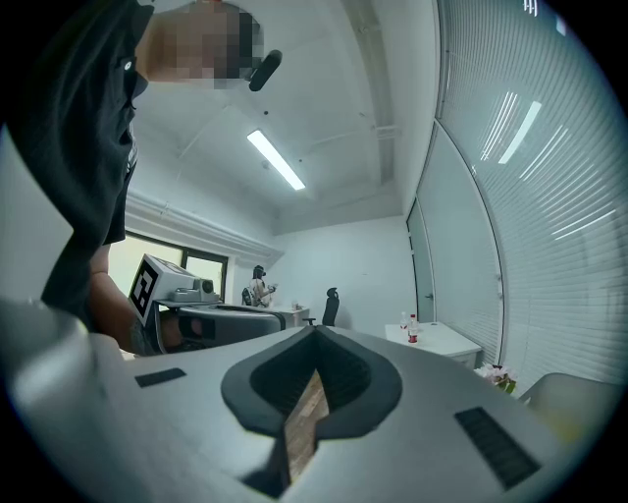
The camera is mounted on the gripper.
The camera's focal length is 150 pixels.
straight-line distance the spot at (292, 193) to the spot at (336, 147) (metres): 1.48
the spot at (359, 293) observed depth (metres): 2.64
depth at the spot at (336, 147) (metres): 2.21
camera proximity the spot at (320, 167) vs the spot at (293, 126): spot at (293, 126)
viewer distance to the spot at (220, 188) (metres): 2.39
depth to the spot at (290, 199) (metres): 3.58
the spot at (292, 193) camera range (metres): 3.34
